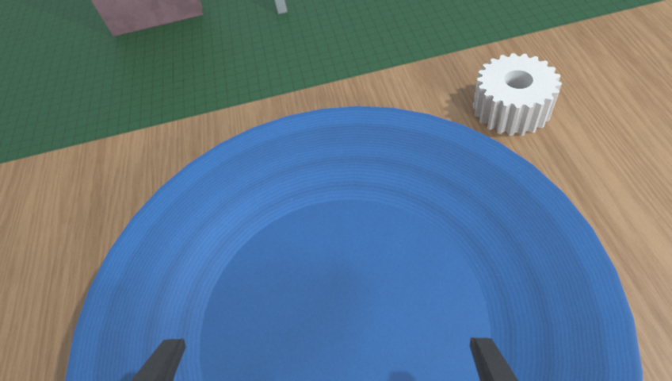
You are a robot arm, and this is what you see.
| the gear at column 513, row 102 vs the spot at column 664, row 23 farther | the spot at column 664, row 23 |
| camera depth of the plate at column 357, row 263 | 22 centimeters |
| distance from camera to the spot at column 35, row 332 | 22 centimeters |
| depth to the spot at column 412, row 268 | 21 centimeters |
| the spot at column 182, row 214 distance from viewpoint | 23 centimeters |
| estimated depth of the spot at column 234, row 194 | 24 centimeters |
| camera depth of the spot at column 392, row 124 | 24 centimeters |
